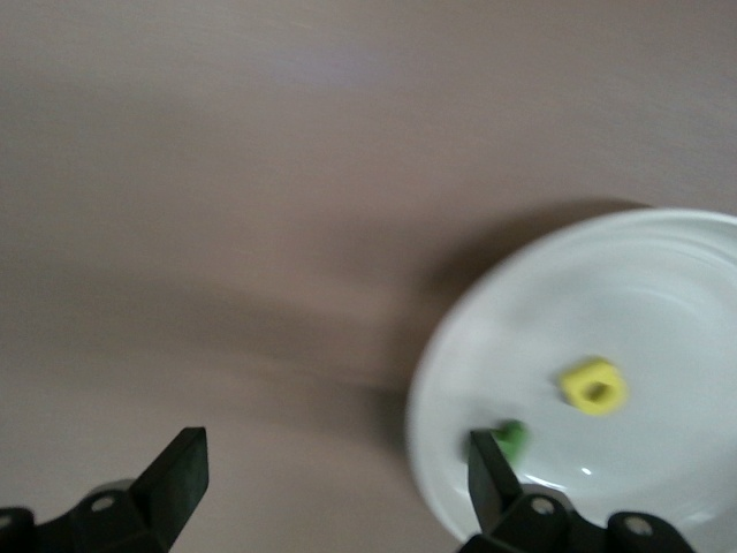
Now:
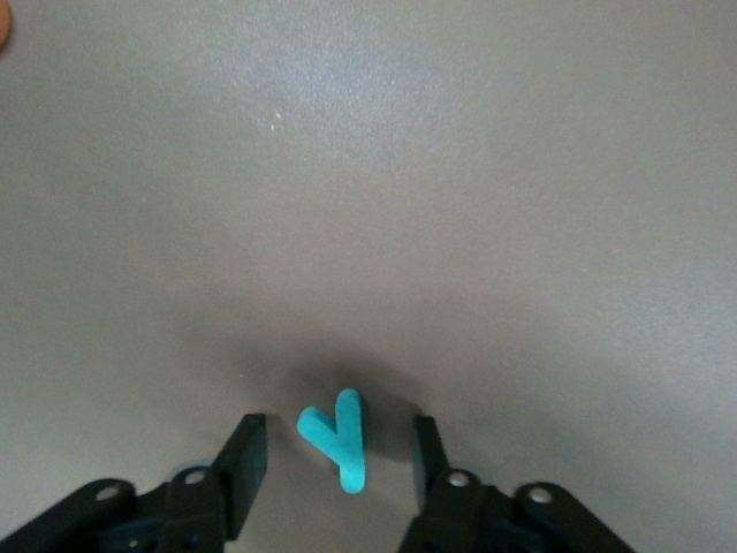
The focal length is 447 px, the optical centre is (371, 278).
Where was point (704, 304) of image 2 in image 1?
[93, 67]
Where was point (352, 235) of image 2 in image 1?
out of view
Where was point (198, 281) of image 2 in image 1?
out of view
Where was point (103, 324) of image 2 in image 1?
out of view
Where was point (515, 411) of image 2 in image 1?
[16, 199]
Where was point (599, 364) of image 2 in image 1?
[49, 143]
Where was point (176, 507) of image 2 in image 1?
on the gripper
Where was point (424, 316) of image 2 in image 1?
out of view
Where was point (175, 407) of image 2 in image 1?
out of view
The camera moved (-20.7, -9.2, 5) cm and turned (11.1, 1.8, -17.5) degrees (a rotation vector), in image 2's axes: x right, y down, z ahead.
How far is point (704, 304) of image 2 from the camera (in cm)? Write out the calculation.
In image 1: (93, 67)
Lens distortion: small
With the camera's turn undone = (93, 67) rotated by (-11.1, -1.8, 17.5) degrees = (157, 93)
Disparity in x = 157 - 704 = -547 px
Pixels from centre = 157 - 371 = -214 px
Depth = (focal length · move right - pixels from centre · move ahead) / disparity = (447 · (-20.7) - (-214) · 5) / (-547) = (-9252.9 - (-1070)) / (-547) = -8182.9 / (-547) = 15.0 cm
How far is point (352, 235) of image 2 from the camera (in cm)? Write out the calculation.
In image 1: out of view, so can't triangulate
Estimated depth ≈ 15.2 cm
